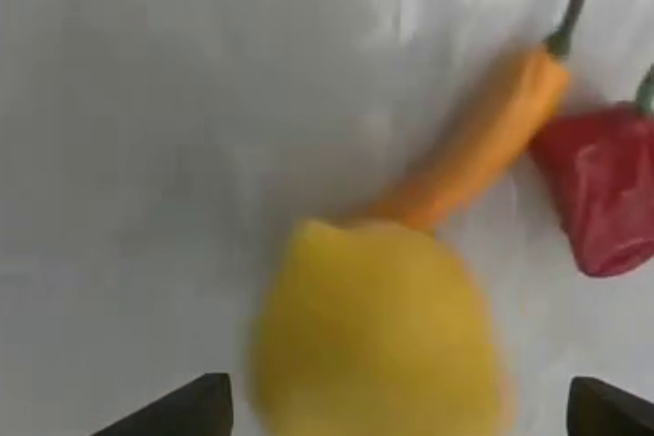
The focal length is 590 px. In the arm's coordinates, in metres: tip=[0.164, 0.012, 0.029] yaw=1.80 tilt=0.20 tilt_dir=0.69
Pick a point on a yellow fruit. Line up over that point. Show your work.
Yellow fruit: at (376, 374)
Spot straight below the gripper: (408, 399)
Gap right in the picture ≈ -0.007 m
Gap up in the picture ≈ 0.010 m
Picture right, in the arm's axes = (cos(yaw), sin(yaw)) = (cos(1.80), sin(1.80)) = (-0.227, 0.974)
Picture up, in the arm's axes = (-sin(yaw), cos(yaw)) = (-0.974, -0.227)
Move = gap right × picture right + gap up × picture up = -0.007 × (-0.227, 0.974) + 0.010 × (-0.974, -0.227) = (-0.008, -0.009) m
New position = tip + move = (0.164, 0.012) + (-0.008, -0.009) = (0.156, 0.003) m
Length of the move = √((-0.008)² + (-0.009)²) = 0.012 m
Lined up already (within 0.02 m)? 0.012 < 0.02, so yes
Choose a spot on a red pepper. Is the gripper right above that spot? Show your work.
Red pepper: at (608, 180)
Spot straight below the gripper: (408, 399)
Gap right in the picture ≈ 0.041 m
Gap up in the picture ≈ 0.035 m
Picture right, in the arm's axes = (cos(yaw), sin(yaw)) = (cos(1.80), sin(1.80)) = (-0.227, 0.974)
Picture up, in the arm's axes = (-sin(yaw), cos(yaw)) = (-0.974, -0.227)
Move = gap right × picture right + gap up × picture up = 0.041 × (-0.227, 0.974) + 0.035 × (-0.974, -0.227) = (-0.043, 0.032) m
New position = tip + move = (0.164, 0.012) + (-0.043, 0.032) = (0.121, 0.044) m
Length of the move = √((-0.043)² + 0.032²) = 0.054 m
Lined up (within 0.02 m)? 0.054 ≥ 0.02, so no
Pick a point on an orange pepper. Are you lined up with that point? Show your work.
Orange pepper: at (478, 146)
Spot straight below the gripper: (408, 399)
Gap right in the picture ≈ 0.016 m
Gap up in the picture ≈ 0.039 m
Picture right, in the arm's axes = (cos(yaw), sin(yaw)) = (cos(1.80), sin(1.80)) = (-0.227, 0.974)
Picture up, in the arm's axes = (-sin(yaw), cos(yaw)) = (-0.974, -0.227)
Move = gap right × picture right + gap up × picture up = 0.016 × (-0.227, 0.974) + 0.039 × (-0.974, -0.227) = (-0.042, 0.007) m
New position = tip + move = (0.164, 0.012) + (-0.042, 0.007) = (0.122, 0.019) m
Length of the move = √((-0.042)² + 0.007²) = 0.043 m
Lined up (within 0.02 m)? 0.043 ≥ 0.02, so no
